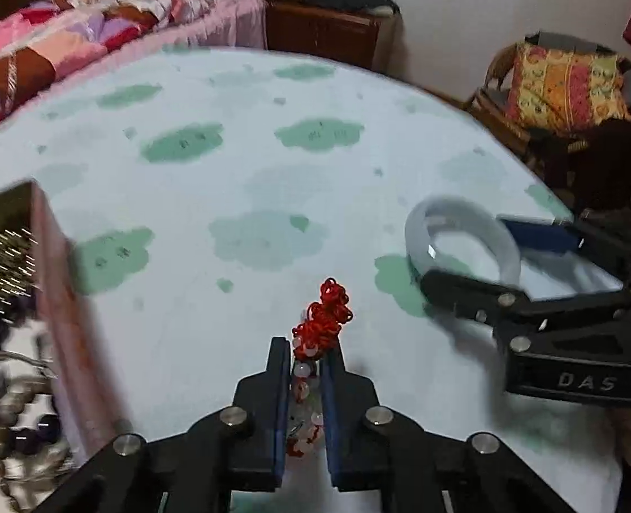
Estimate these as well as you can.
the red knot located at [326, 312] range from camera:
11.0 cm.
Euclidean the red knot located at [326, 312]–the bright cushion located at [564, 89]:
108.8 cm.
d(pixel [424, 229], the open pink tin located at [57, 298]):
18.1 cm.
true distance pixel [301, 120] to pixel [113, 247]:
17.6 cm.
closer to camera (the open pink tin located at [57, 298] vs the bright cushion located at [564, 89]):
The open pink tin.
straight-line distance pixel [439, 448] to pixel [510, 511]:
2.7 cm.
